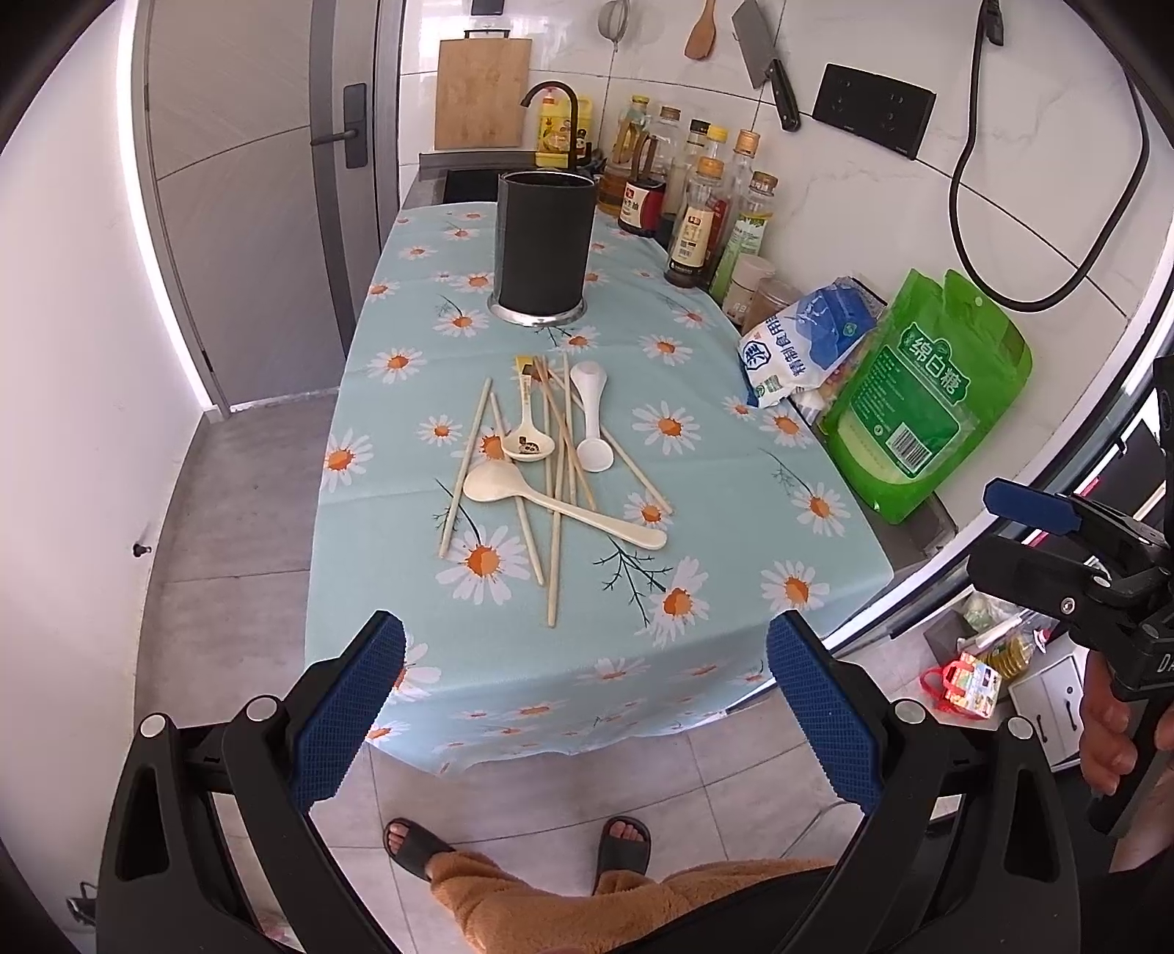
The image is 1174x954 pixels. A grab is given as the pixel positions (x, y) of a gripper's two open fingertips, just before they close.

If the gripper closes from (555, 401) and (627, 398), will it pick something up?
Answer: Yes

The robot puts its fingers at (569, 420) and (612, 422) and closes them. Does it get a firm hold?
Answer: Yes

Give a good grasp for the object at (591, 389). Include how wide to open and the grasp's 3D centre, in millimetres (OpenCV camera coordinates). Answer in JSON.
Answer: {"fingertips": [[569, 409], [610, 412]], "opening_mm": 37, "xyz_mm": [0, -72, 401]}

